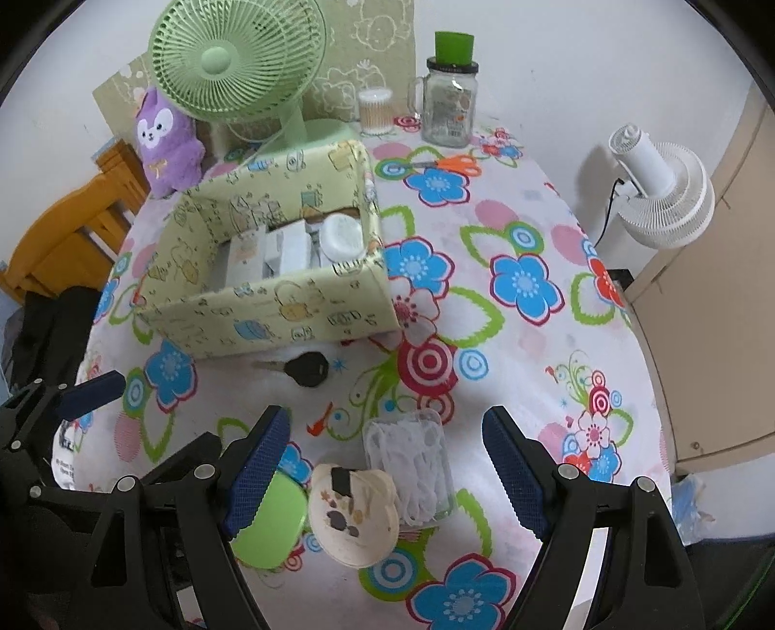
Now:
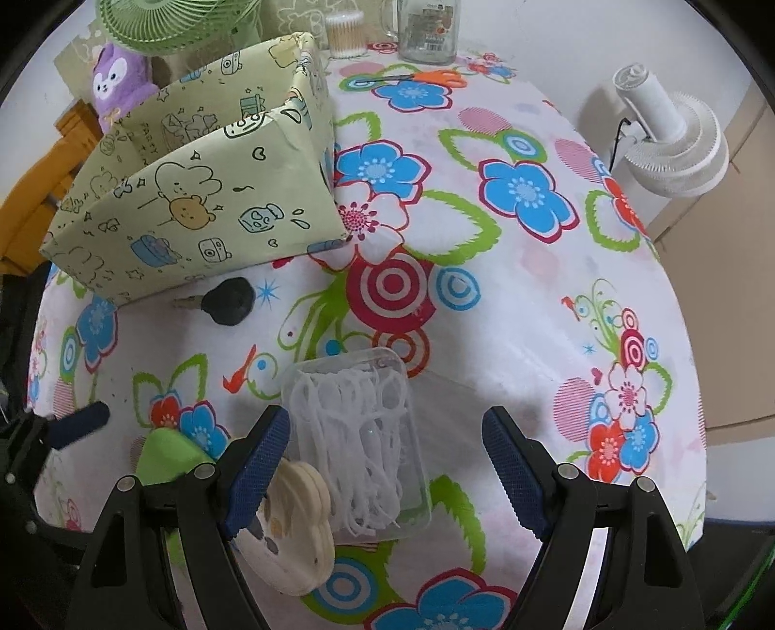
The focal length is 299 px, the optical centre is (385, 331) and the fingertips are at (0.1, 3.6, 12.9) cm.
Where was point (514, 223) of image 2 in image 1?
[514, 312]
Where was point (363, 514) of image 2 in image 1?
[415, 513]
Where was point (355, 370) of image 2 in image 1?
[407, 421]
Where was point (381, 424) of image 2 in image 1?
[424, 456]
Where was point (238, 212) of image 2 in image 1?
[329, 313]
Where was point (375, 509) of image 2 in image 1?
[422, 509]
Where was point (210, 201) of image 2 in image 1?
[312, 307]
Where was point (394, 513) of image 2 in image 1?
[433, 512]
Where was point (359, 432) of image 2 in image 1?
[413, 461]
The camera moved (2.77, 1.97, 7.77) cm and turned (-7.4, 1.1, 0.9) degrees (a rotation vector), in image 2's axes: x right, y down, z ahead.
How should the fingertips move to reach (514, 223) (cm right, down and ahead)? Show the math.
Match in image 1: (514, 312)
Lens distortion: too large to triangulate
Estimated depth ≈ 17.7 cm
Right of the camera ≈ 8.6 cm
Down from the camera ≈ -7.2 cm
Offset = (right, down, depth) - fingertips = (8.6, -7.2, 17.7) - (0.1, 3.6, 12.9) = (8.5, -10.8, 4.8) cm
Would closing now pinch that exact spot? no
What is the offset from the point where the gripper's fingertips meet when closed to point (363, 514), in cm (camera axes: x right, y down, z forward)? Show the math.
Match in image 1: (415, 513)
Lens distortion: too large to triangulate
Estimated depth ≈ 11.0 cm
Right of the camera ≈ -1.0 cm
Down from the camera ≈ 7.8 cm
Offset = (right, down, depth) - fingertips = (-1.0, 7.8, 11.0) - (0.1, 3.6, 12.9) = (-1.1, 4.2, -1.9) cm
Would closing now pinch that exact spot? no
